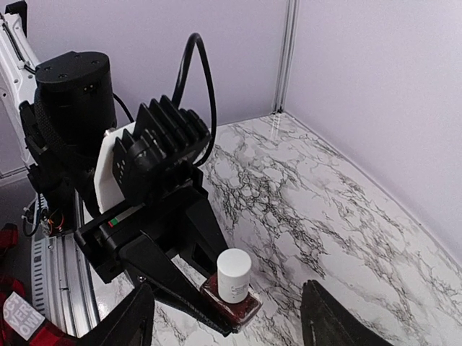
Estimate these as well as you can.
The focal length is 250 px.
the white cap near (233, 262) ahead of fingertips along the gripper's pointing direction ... 15 mm.
